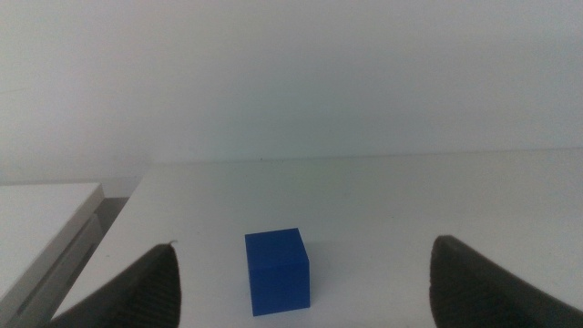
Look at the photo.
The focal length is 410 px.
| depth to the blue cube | 33.1 centimeters. |
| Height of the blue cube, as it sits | 5.6 centimeters. |
